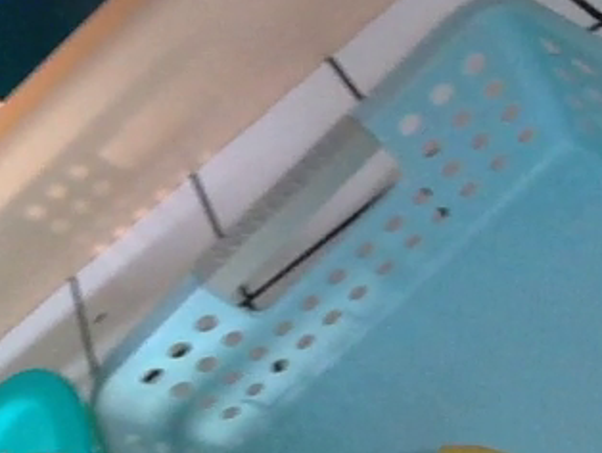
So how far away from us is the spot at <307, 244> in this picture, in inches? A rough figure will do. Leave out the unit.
13

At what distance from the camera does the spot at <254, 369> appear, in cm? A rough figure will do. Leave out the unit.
31

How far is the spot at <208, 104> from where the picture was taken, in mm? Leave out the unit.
399

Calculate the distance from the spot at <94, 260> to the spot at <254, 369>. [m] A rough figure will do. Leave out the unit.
0.18

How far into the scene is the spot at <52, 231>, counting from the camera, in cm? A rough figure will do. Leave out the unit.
42

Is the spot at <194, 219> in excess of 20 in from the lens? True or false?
false

